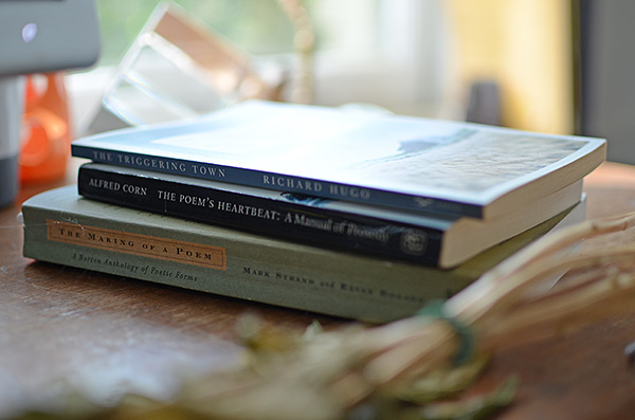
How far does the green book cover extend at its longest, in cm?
approx. 24.0 centimetres
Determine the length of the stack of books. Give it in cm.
approx. 24.4 centimetres
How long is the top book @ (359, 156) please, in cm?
approx. 23.5 centimetres
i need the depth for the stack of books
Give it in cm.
approx. 46.0 centimetres
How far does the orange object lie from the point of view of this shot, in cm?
approx. 77.4 centimetres
